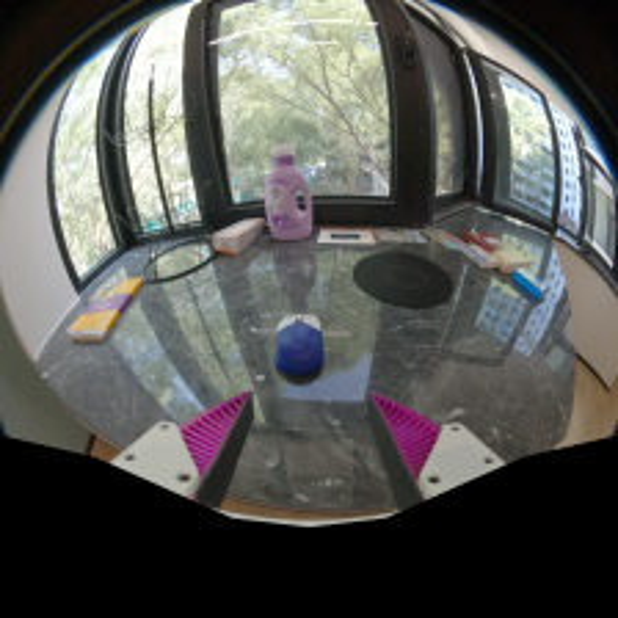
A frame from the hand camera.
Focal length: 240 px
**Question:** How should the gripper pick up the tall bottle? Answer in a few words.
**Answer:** Squeeze gently around its body, keeping it upright.

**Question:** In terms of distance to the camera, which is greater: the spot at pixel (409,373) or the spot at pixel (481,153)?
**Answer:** the spot at pixel (481,153)

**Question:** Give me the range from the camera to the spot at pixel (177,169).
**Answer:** 65.4 cm

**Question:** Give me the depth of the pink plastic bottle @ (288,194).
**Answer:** 57.4 cm

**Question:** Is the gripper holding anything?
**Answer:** No, there is nothing between its fingers.

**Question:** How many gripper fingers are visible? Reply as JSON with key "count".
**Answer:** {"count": 2}

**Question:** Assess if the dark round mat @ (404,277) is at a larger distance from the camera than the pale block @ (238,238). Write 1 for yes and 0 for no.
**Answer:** 0

